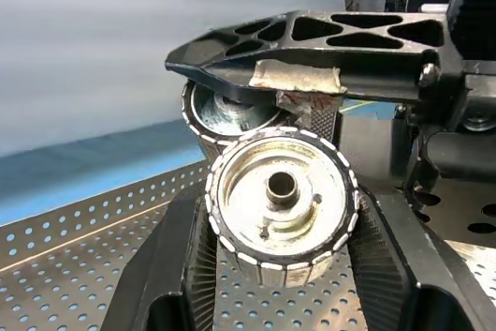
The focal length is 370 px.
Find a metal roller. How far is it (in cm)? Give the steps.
Location: (283, 190)
Opposite edges: (227, 149), (334, 255)
Apparent span = √((334 - 227)² + (255 - 149)²) = 151 px
True span ≈ 3.4 cm
Distance from the camera = focal length × true span / apparent span = 370 × 3.4 / 151 = 8.3 cm
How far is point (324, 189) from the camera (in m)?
0.086
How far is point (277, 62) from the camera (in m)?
0.094
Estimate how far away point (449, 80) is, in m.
0.083
